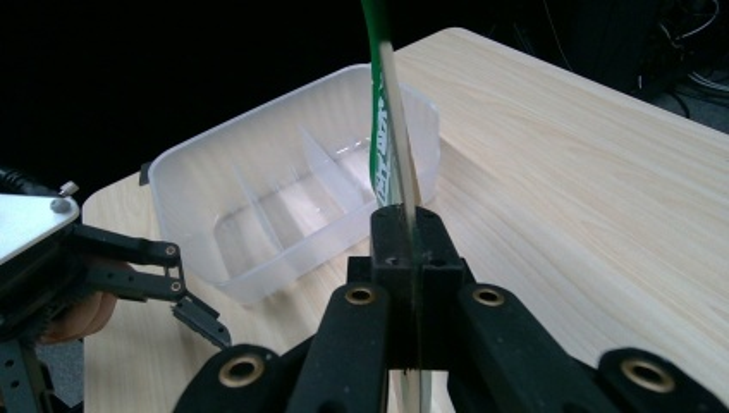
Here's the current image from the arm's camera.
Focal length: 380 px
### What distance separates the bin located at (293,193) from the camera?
About 41.2 centimetres from the camera.

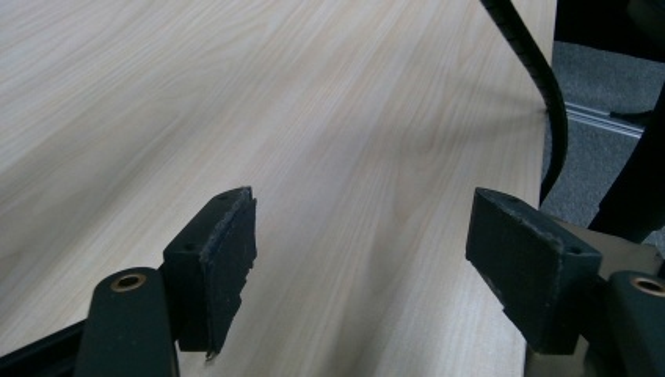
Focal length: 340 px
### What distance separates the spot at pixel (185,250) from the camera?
About 6.9 centimetres from the camera.

